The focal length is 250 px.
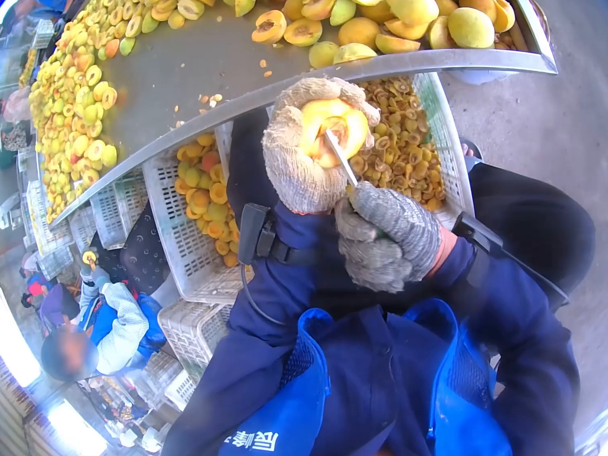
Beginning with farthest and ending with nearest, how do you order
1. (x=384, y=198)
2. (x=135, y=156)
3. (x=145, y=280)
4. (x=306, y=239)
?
1. (x=145, y=280)
2. (x=135, y=156)
3. (x=306, y=239)
4. (x=384, y=198)

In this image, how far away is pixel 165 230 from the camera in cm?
75.6

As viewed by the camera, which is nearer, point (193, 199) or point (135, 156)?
point (135, 156)

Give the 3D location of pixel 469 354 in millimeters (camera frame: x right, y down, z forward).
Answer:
(181, 139, 206)

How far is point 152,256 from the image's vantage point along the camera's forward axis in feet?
2.884

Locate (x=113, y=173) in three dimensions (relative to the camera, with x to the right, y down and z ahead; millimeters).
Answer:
(-487, -141, 494)

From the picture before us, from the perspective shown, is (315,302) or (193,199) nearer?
(315,302)

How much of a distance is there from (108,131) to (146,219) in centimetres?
37.6

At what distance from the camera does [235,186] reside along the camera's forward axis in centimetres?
48.5

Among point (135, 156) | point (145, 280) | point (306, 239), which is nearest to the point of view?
point (306, 239)

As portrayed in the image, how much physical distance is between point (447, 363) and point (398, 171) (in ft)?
1.736

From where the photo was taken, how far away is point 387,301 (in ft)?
1.156

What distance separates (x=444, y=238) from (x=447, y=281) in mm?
53

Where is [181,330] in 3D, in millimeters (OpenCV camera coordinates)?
(-451, 372, 783)

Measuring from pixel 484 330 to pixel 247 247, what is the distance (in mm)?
314

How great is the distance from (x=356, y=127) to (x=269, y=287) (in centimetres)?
20.9

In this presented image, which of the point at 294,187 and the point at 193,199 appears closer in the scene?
the point at 294,187

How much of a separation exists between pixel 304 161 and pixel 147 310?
103.5 cm

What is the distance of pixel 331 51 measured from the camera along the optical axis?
11.29 inches

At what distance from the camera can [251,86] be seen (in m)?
0.364

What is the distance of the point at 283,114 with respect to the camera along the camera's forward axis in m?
0.195

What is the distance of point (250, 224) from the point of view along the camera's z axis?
29.0 cm

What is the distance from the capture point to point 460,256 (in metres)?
0.232
